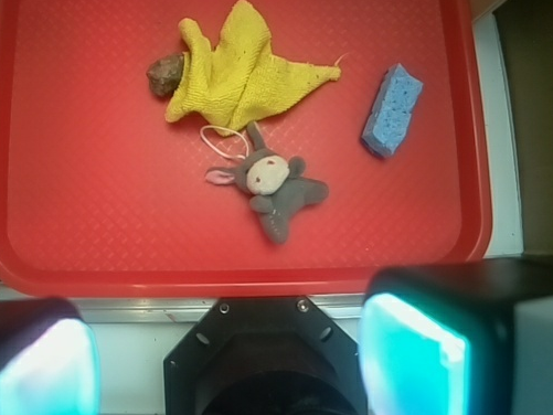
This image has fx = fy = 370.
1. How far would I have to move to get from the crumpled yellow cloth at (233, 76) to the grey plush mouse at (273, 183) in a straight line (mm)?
88 mm
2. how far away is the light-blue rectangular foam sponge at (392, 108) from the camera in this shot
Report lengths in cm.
29.6 cm
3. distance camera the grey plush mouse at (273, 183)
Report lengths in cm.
26.6 cm
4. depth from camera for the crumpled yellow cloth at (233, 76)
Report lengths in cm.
27.2 cm
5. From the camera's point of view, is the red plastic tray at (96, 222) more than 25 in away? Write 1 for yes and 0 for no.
0
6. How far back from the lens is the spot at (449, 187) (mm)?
323 mm
